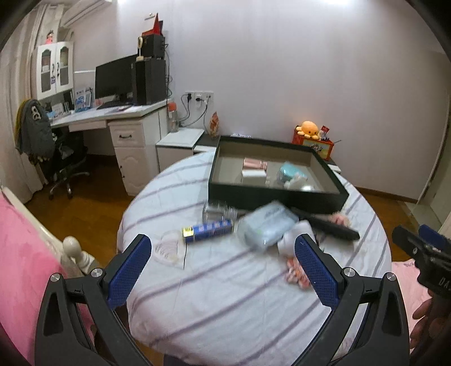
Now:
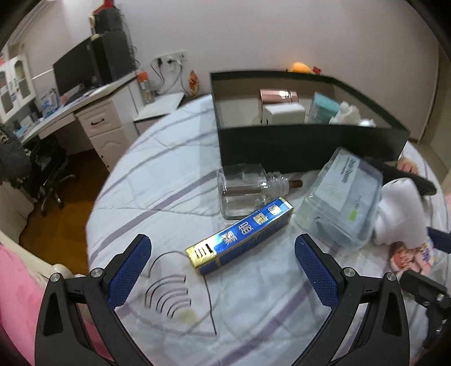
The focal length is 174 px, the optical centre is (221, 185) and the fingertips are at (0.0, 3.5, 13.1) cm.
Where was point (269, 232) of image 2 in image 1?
[220, 232]
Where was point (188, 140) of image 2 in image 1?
[195, 180]
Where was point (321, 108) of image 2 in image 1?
[283, 174]
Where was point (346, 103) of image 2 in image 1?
[299, 173]
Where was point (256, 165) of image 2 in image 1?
[224, 202]
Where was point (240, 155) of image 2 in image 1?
[219, 196]
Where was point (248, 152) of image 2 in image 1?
[222, 195]
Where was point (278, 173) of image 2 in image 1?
[234, 208]
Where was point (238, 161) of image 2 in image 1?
[218, 198]
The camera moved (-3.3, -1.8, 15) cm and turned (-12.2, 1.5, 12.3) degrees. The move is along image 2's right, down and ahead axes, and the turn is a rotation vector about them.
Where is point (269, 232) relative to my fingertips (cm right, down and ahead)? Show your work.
In image 1: (220, 232)
Lens distortion: small
Corrected for the turn = (220, 232) rotated by (12.2, -1.5, -12.3) degrees = (221, 194)
Disparity in x = 221 - 269 = -48 px
Pixels from centre = 221 - 221 = 0 px
Depth = (focal length * move right - pixels from centre * move ahead) / disparity = (174 * (-3.3) - 0 * 15) / (-48) = (-574.2 - 0) / (-48) = -574.2 / (-48) = 12.0 cm
Right of the camera ~ 3.5 cm
Down from the camera ~ 3.4 cm
Offset = (right, down, depth) - fingertips = (3.5, 3.4, 12.0) - (0.0, 3.5, 13.1) = (3.5, -0.1, -1.1) cm
Between the fingers? maybe
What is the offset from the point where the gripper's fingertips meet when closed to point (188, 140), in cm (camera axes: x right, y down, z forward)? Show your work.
In image 1: (195, 180)
Lens distortion: small
Corrected for the turn = (195, 180) rotated by (12.2, -1.5, -12.3) degrees = (185, 149)
Disparity in y = 149 - 140 = 9 px, too small to triangulate
Depth by eye ~ 21.4 cm
Right of the camera ~ -4.3 cm
Down from the camera ~ -5.8 cm
Offset = (right, down, depth) - fingertips = (-4.3, -5.8, 21.4) - (0.0, 3.5, 13.1) = (-4.3, -9.3, 8.3) cm
Between the fingers? no
